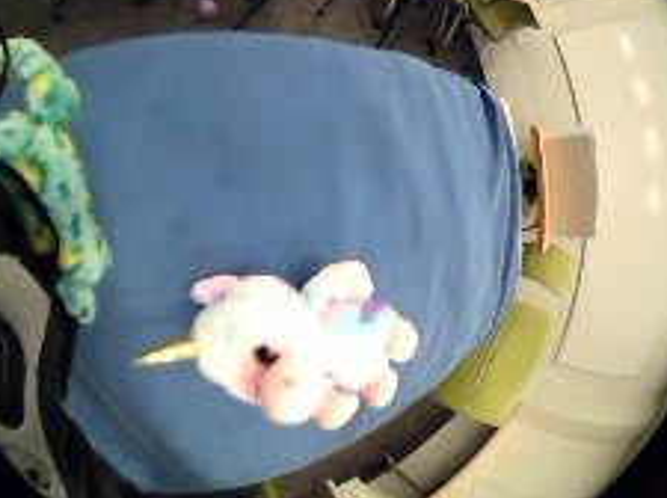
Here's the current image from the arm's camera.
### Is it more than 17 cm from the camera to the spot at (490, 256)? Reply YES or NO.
YES

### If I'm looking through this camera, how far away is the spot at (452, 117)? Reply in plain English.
It's about 22.8 cm away.

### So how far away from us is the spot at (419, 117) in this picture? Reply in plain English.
The spot at (419, 117) sits about 19.8 cm away.

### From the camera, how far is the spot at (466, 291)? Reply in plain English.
About 29.0 cm.

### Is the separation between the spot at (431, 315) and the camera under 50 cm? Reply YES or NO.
YES

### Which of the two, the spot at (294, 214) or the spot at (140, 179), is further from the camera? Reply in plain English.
The spot at (294, 214) is further away.

